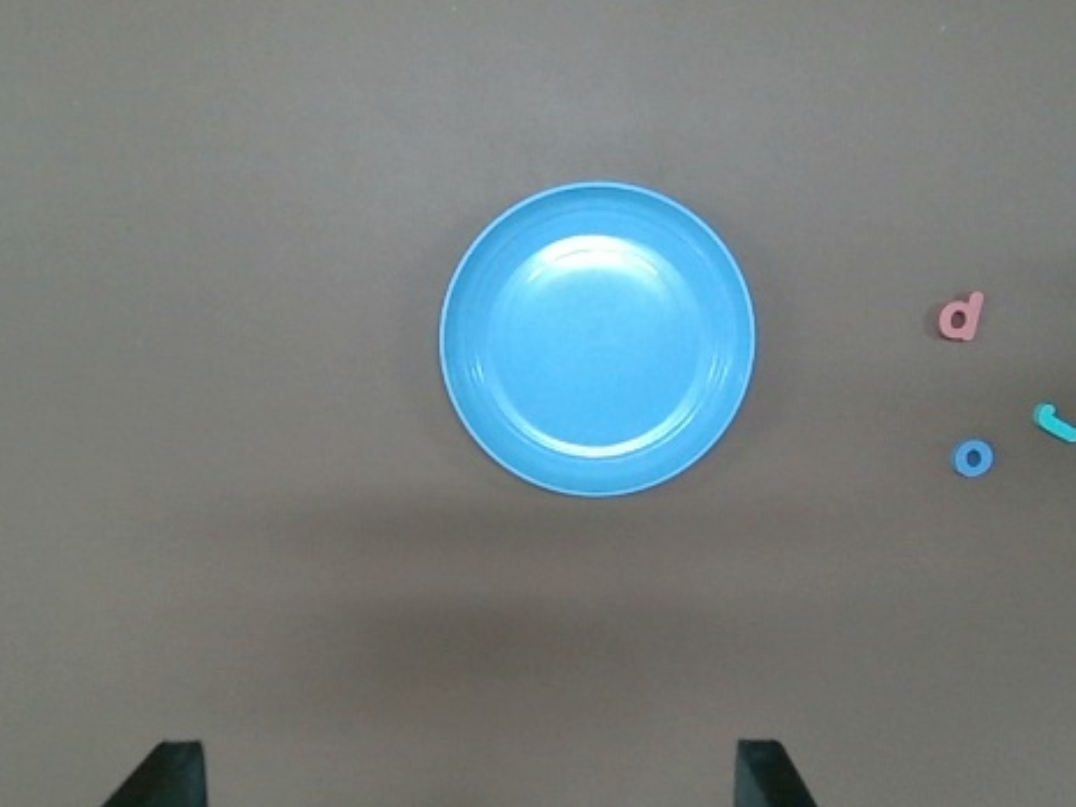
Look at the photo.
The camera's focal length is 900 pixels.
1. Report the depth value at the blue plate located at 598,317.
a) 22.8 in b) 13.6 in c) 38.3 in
a
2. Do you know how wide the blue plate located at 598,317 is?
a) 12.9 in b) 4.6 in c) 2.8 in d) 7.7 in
d
